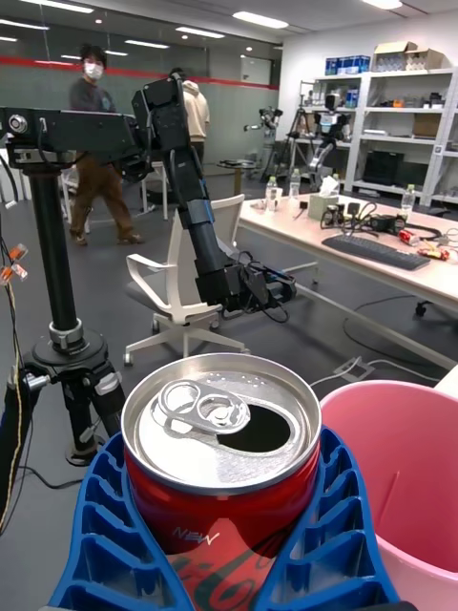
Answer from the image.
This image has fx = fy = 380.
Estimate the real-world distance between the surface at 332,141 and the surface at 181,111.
roughly 532.9 cm
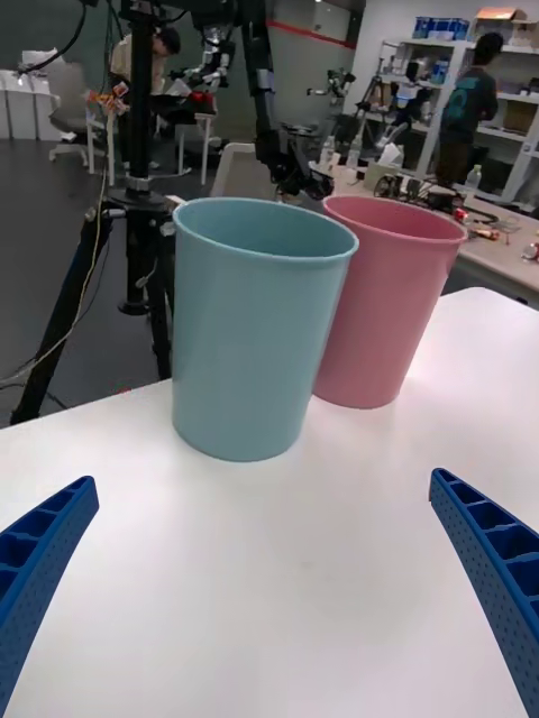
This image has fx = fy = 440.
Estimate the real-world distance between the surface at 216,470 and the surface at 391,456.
roughly 19.4 cm
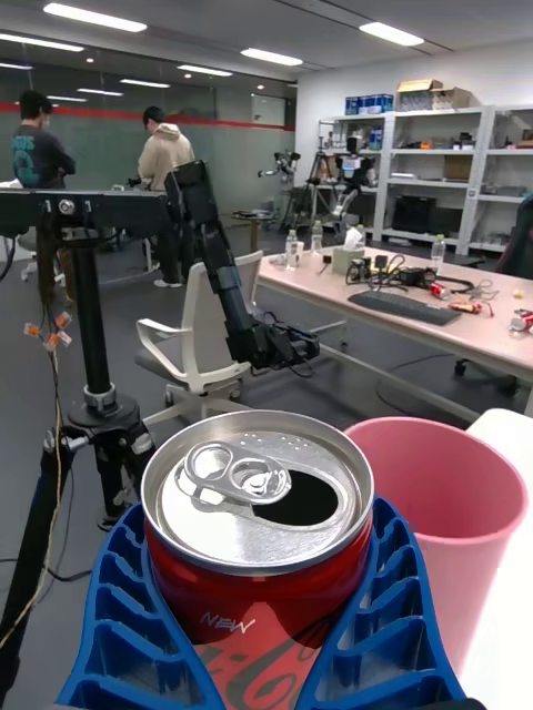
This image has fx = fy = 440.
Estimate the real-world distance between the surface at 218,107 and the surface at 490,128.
roughly 411.7 cm
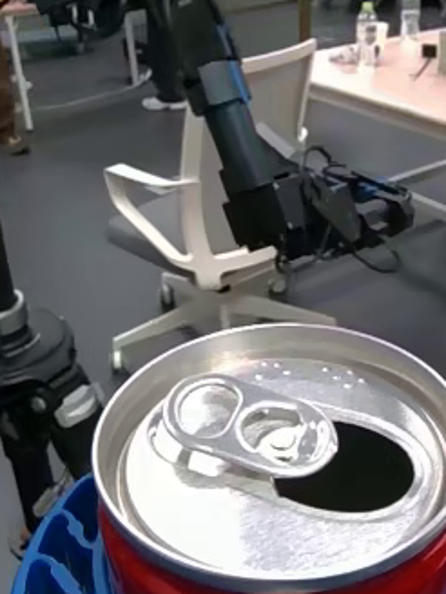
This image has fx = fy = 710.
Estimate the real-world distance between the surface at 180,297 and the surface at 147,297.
roughly 17.6 cm
